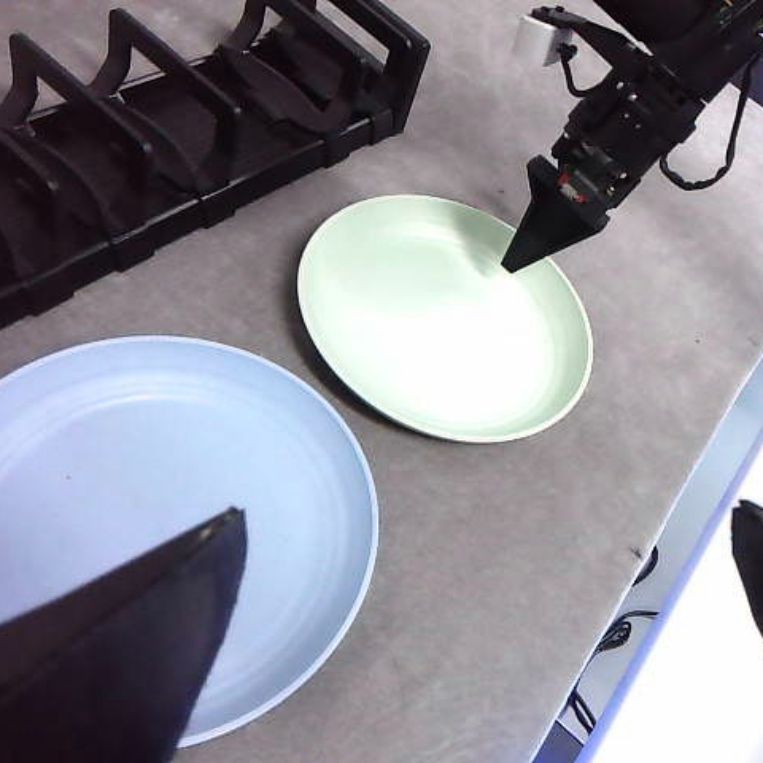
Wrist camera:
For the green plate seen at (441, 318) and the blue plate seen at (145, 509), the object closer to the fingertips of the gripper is the blue plate.
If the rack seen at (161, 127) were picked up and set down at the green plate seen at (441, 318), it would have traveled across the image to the right.
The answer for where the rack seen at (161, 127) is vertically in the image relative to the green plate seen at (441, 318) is up.
